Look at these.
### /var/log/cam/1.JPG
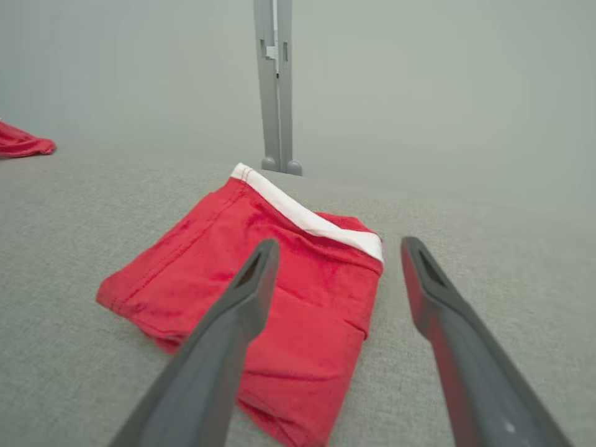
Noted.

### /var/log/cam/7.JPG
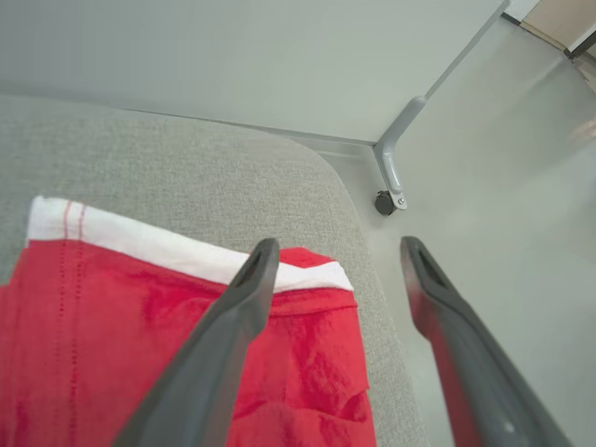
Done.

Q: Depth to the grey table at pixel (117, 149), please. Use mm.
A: 216 millimetres.
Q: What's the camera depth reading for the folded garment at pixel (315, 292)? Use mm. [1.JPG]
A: 214 millimetres.
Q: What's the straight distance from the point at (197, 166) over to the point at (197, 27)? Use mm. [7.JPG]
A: 359 millimetres.
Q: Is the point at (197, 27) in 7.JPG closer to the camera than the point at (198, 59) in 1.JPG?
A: Yes.
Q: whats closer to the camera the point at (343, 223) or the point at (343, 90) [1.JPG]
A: The point at (343, 223).
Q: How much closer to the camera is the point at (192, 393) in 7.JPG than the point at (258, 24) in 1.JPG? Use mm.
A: 573 millimetres.
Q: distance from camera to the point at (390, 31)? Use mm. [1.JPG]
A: 568 millimetres.
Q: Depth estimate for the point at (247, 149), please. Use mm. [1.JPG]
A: 806 millimetres.
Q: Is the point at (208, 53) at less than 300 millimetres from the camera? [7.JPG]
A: No.
